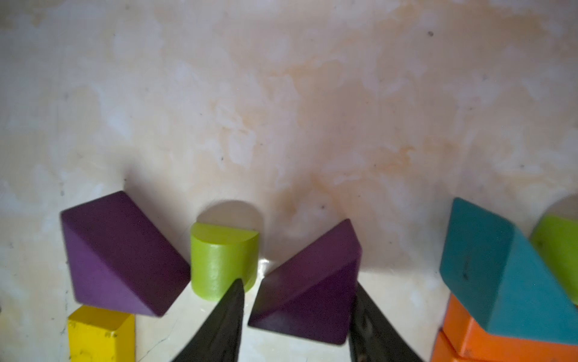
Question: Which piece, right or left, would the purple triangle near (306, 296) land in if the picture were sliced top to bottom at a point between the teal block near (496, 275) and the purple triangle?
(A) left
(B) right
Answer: (A)

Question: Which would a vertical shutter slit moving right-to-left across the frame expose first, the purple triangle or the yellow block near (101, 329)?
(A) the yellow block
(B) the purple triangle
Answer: (B)

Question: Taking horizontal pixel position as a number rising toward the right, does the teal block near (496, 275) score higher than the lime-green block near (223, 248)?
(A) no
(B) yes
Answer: (B)

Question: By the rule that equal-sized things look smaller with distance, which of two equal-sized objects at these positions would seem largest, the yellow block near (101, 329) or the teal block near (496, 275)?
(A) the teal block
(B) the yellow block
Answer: (A)

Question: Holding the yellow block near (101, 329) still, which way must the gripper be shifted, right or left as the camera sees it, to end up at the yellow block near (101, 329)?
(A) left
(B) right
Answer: (A)

